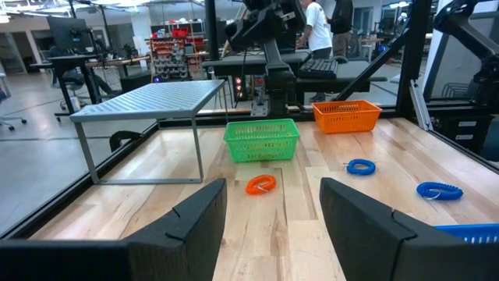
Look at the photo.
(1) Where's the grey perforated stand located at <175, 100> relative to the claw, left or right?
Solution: left
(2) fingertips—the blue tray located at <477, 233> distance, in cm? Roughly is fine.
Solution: 25 centimetres
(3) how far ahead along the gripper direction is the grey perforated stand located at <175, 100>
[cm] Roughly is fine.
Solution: 38 centimetres
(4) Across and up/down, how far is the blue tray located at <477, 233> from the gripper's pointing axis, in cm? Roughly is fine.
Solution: right: 20 centimetres; down: 11 centimetres
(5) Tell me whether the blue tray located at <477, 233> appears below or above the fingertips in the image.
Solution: below
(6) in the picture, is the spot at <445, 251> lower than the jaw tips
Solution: yes
